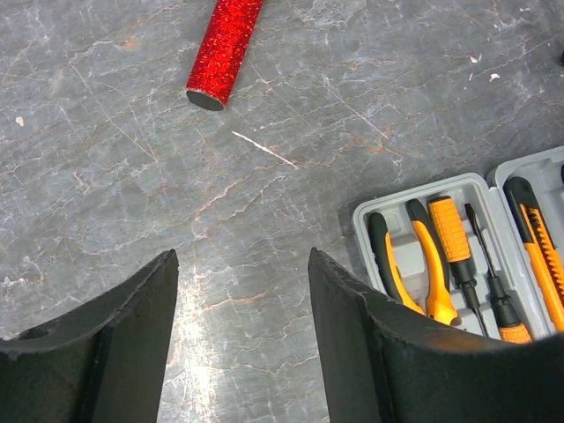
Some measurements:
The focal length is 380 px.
Sweeping sideways from the photo's centre, which direction gets you to the edge without ever passing the orange-and-black knife at (562, 306), right or left?

Left

Would an arrow drawn from the gripper pointing away from the orange-and-black knife at (562, 306) aim to the right or left?

Left

